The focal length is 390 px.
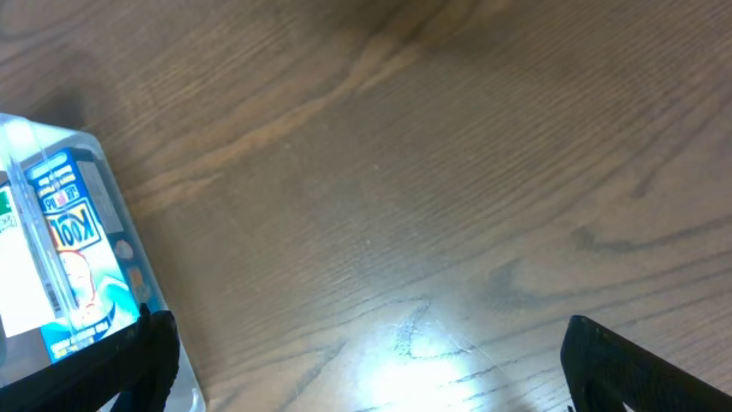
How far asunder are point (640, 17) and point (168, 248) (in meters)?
0.436

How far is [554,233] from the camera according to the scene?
0.303 meters

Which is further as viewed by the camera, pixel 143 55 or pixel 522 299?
pixel 143 55

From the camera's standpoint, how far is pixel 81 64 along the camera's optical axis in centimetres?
37.3

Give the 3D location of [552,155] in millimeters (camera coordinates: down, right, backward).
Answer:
(-39, 145, -301)

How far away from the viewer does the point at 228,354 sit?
0.358 m

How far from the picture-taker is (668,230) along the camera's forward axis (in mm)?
288

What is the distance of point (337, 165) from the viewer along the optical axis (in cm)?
33.2

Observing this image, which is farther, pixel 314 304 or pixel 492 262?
pixel 314 304

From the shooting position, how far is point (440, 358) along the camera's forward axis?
0.324 meters

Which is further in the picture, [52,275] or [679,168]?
[52,275]

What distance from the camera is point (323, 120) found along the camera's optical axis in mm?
333

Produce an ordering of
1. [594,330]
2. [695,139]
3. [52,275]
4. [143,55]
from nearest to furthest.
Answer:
1. [594,330]
2. [695,139]
3. [52,275]
4. [143,55]

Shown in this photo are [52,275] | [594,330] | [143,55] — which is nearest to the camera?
[594,330]

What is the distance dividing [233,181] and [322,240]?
0.097 meters

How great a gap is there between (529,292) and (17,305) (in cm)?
42.5

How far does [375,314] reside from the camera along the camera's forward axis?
0.332 meters

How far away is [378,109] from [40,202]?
0.308m

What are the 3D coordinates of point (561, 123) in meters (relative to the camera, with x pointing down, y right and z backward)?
(-0.064, 0.152, -0.299)

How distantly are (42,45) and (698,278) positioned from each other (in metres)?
0.611

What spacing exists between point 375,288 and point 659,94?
0.868 feet

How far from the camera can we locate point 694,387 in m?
0.062

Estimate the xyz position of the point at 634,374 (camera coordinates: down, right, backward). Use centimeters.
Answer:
(3.1, 4.9, -7.1)
